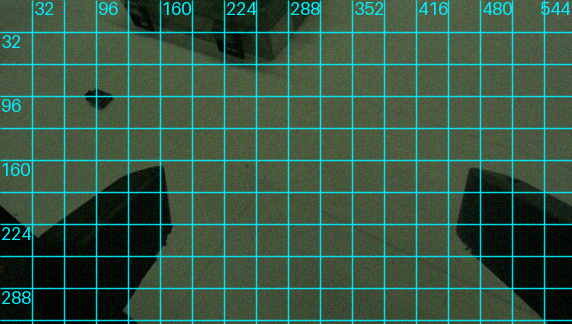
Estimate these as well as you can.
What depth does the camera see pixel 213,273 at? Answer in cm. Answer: Around 17.8 centimeters
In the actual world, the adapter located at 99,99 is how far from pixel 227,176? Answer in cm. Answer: Around 14.9 centimeters
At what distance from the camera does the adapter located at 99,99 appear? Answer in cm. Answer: Around 26.0 centimeters
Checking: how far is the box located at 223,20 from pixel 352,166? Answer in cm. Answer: Around 15.7 centimeters
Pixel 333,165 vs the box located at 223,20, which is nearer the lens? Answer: Pixel 333,165
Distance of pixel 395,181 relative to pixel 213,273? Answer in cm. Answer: Around 12.9 centimeters
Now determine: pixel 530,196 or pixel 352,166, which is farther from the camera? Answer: Pixel 352,166
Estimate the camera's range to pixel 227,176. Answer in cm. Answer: Around 21.1 centimeters
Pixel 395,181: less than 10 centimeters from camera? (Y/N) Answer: N
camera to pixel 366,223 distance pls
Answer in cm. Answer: Around 18.0 centimeters
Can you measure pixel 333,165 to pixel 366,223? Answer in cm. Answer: Around 4.5 centimeters
